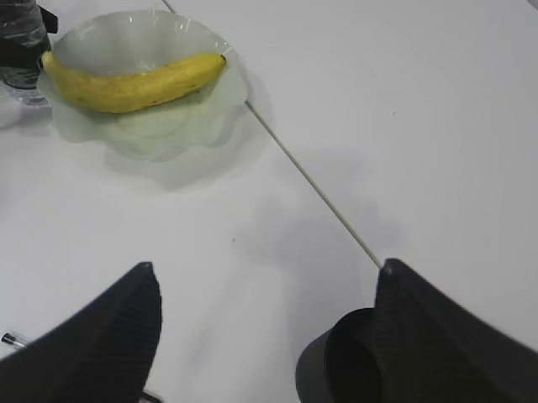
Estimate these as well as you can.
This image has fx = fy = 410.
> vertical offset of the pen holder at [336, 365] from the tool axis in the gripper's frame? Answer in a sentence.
In the end effector frame, the vertical misalignment between the approach axis and the pen holder at [336, 365] is 23.1 cm down.
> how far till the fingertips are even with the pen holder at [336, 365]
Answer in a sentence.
The forward distance from the fingertips along the approach axis to the pen holder at [336, 365] is 17.3 cm.
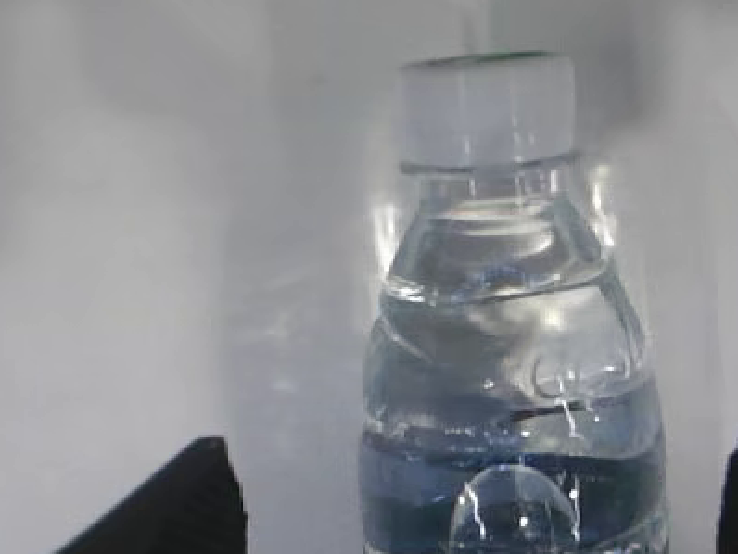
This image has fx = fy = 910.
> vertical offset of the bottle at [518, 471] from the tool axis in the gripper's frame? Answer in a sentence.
In the end effector frame, the vertical misalignment between the approach axis and the bottle at [518, 471] is 2.2 cm down.
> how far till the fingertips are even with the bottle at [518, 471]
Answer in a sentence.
The forward distance from the fingertips along the approach axis to the bottle at [518, 471] is 2.7 cm.
